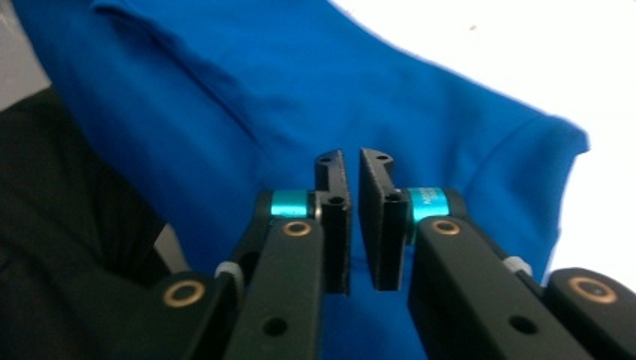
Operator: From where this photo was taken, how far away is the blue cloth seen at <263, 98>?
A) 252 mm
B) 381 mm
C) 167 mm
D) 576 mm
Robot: C
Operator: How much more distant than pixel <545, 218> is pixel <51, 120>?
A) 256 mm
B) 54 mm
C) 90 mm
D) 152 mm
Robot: D
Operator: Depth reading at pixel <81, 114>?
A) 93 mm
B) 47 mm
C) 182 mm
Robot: C
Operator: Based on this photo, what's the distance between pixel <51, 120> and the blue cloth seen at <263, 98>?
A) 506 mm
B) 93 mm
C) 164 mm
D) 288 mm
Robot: D
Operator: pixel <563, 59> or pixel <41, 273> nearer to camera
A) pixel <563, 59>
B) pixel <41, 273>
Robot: B
